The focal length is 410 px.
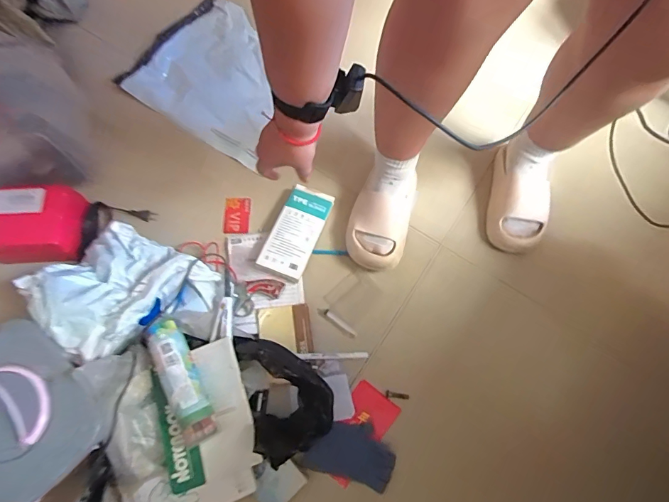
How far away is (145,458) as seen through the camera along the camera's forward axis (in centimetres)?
65.2

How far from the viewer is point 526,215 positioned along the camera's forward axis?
841mm

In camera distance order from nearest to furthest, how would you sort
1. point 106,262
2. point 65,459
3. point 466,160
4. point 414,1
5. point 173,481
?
point 414,1 → point 65,459 → point 173,481 → point 106,262 → point 466,160

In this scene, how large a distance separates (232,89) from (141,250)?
46.5 cm

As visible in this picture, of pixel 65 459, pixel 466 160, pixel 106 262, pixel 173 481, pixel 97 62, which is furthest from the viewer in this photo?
pixel 97 62

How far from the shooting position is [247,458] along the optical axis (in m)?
0.65

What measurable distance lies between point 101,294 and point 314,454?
0.45 meters

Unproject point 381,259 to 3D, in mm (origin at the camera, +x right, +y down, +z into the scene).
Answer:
(90, 17, 805)

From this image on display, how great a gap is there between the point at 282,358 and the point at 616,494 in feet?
2.35

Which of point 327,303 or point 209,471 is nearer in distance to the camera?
point 209,471

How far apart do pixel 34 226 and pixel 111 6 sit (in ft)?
3.18

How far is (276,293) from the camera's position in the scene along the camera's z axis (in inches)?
30.72

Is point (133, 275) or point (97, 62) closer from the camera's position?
point (133, 275)

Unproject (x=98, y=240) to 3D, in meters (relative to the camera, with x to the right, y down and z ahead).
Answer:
(-0.436, -0.019, 0.765)

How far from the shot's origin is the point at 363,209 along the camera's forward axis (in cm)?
82.0

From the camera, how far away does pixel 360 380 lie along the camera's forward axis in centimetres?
75.7

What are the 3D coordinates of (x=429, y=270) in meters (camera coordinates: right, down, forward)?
(0.201, 0.041, 0.878)

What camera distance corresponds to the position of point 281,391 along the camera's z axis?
743 mm

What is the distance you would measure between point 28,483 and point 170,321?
0.902 feet

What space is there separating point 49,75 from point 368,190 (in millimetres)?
781

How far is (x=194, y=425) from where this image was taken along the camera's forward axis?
2.090 ft

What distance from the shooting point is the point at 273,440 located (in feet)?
2.23

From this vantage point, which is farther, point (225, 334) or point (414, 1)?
point (225, 334)
